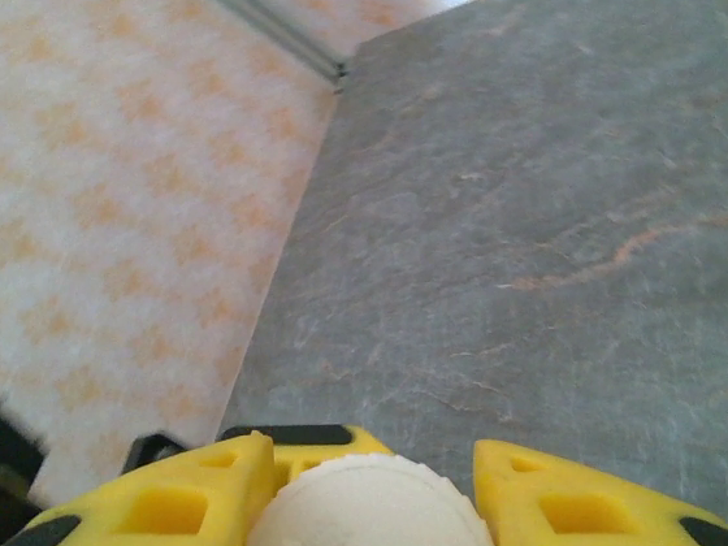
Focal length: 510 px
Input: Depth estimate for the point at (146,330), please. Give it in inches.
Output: 26.5 inches, roughly.
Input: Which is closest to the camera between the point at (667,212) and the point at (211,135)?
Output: The point at (667,212), it seems.
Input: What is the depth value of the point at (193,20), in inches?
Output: 26.1 inches, roughly.
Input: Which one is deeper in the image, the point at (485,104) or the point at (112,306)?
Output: The point at (112,306) sits farther back.
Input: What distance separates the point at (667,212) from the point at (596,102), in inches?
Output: Straight line: 4.7 inches.
